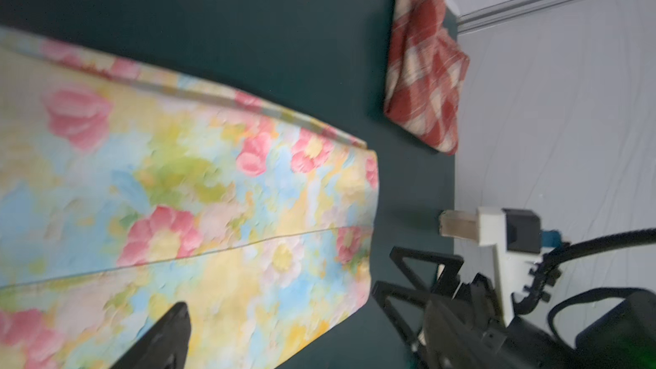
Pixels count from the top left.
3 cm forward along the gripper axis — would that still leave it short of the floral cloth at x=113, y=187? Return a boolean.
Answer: true
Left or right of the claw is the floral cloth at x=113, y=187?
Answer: Left, no doubt.
